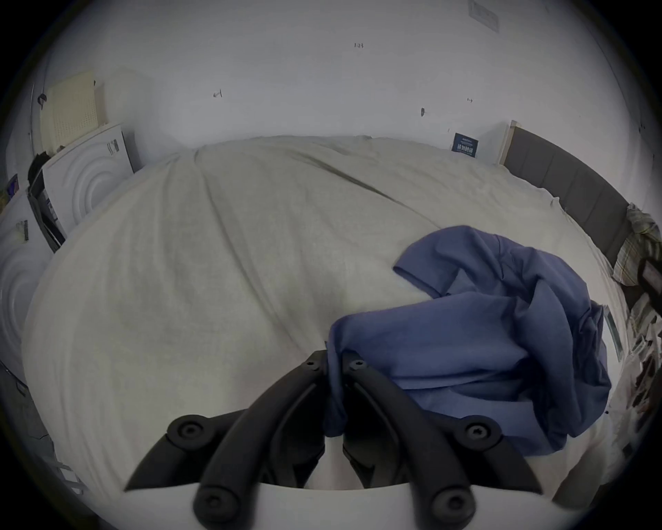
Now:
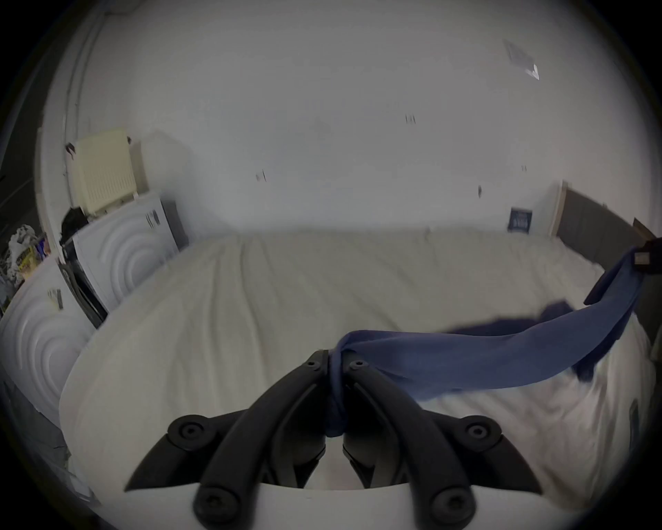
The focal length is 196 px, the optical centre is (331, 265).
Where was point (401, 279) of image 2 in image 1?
[336, 149]
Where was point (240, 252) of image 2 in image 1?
[193, 153]
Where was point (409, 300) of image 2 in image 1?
[341, 157]
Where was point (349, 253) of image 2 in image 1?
[293, 141]
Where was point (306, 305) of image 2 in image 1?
[249, 161]
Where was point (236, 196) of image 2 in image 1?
[193, 114]
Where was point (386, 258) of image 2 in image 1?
[326, 143]
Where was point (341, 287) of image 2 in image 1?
[281, 152]
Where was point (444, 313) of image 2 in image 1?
[373, 164]
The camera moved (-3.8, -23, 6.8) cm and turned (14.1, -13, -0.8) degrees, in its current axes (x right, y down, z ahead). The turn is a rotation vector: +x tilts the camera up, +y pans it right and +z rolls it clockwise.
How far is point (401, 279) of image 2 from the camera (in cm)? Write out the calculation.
In image 1: (336, 149)
Lens distortion: too large to triangulate
Depth ≈ 47.0 cm
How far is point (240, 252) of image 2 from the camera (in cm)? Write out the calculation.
In image 1: (193, 153)
Lens distortion: too large to triangulate
Depth ≈ 68.1 cm
